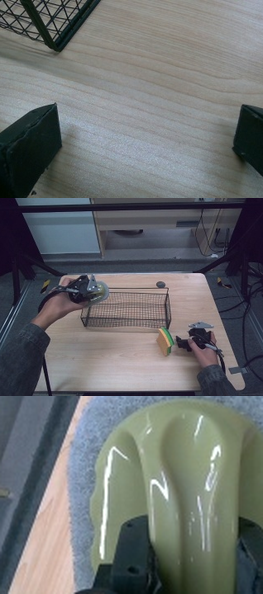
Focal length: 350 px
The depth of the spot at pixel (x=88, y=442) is 110 millimeters.
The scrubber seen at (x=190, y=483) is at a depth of 87 millimeters.
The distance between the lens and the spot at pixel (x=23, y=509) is 1482 millimeters.
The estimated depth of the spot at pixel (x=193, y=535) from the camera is 86 millimeters.
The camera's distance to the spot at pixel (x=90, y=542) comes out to 119 millimeters.
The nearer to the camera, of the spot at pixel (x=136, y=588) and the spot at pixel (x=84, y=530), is the spot at pixel (x=136, y=588).
